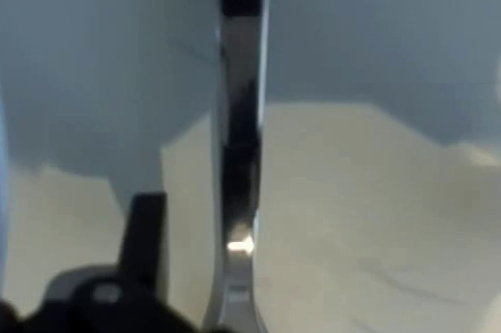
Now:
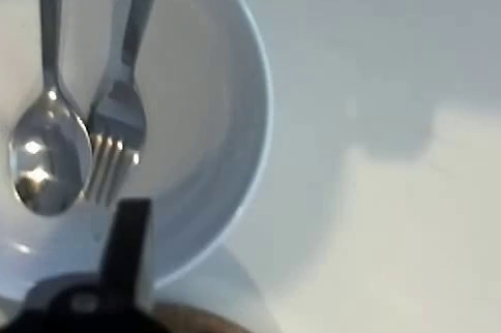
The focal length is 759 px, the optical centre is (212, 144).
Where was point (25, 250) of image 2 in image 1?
out of view
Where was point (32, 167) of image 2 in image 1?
out of view
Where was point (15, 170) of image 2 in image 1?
out of view
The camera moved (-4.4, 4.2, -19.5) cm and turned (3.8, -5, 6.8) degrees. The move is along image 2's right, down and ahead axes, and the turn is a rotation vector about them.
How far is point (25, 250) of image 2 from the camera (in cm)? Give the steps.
Match in image 1: out of view, so can't triangulate
Depth by eye ≈ 34.2 cm
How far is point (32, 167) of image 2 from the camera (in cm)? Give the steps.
Match in image 1: out of view, so can't triangulate
Depth by eye ≈ 35.5 cm
